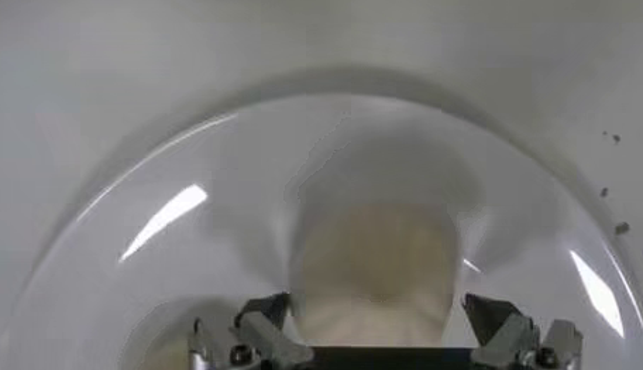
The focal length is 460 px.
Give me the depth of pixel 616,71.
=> 24.3 cm
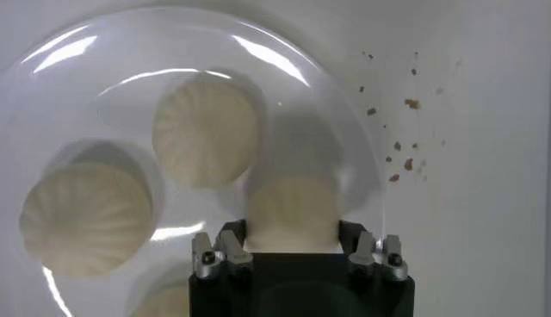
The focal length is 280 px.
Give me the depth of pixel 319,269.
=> 15.2 cm
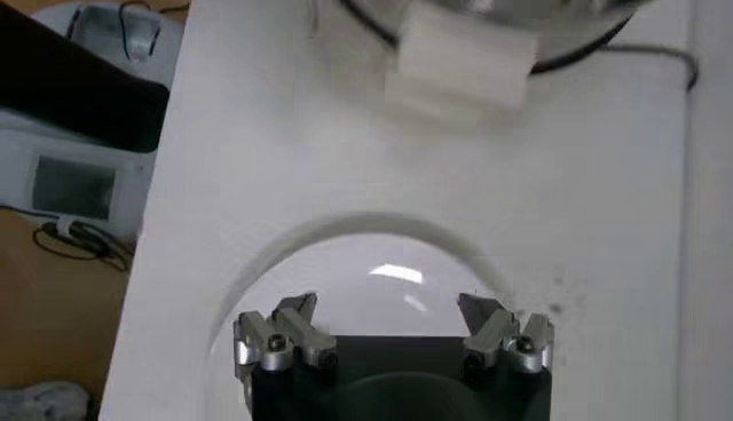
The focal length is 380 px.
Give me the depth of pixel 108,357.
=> 102.3 cm
